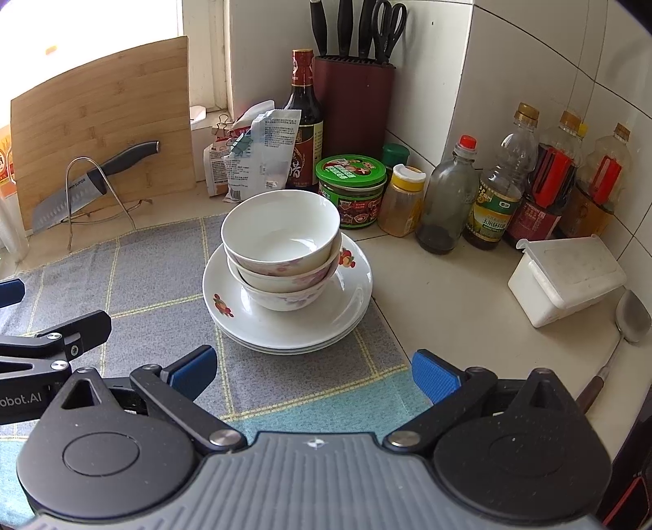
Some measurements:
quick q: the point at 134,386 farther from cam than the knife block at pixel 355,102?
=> No.
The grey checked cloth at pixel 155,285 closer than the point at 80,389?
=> No.
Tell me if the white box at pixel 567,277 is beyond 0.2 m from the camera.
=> Yes.
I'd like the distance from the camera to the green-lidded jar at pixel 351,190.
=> 40.1 cm.
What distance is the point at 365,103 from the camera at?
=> 42.0 cm.
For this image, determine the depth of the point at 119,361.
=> 28.4 cm.
